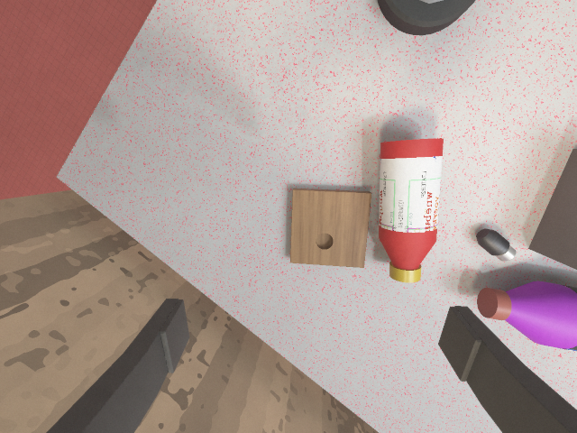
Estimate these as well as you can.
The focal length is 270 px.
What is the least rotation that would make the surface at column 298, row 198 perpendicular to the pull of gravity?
About 0 deg.
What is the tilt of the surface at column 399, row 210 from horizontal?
About 33 deg.
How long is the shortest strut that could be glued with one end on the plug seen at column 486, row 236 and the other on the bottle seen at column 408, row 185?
About 52 mm.
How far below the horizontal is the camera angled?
About 76 deg.
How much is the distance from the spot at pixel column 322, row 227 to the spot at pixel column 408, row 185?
About 97 mm.
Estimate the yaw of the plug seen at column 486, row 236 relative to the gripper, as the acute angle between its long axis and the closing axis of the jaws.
About 37 deg.
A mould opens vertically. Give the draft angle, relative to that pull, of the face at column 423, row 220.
About 78 deg.
